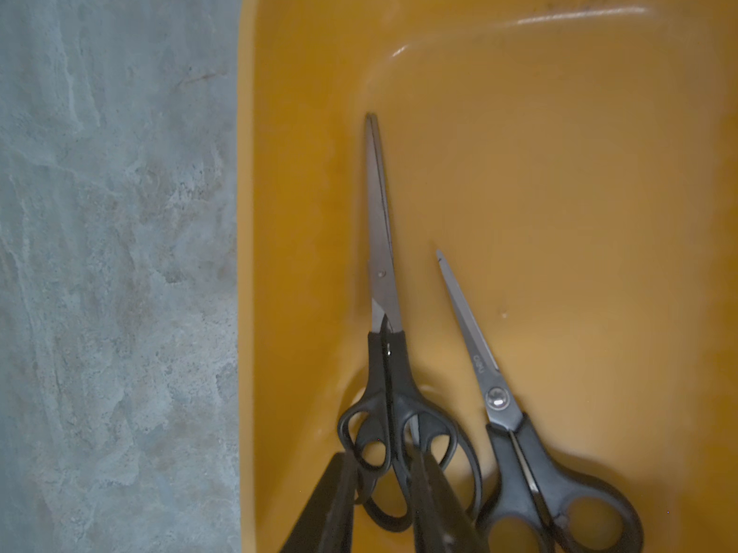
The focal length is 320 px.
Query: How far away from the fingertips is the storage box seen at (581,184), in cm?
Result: 11.7 cm.
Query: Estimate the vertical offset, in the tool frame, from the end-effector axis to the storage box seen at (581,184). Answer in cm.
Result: Up by 6.5 cm.
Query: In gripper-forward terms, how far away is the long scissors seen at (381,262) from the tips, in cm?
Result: 6.7 cm.
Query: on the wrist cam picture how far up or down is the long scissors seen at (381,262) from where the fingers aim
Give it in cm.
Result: Up by 3.2 cm.
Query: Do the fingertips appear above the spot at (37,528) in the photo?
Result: Yes.
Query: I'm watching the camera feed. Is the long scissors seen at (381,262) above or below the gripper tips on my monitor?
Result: Above.
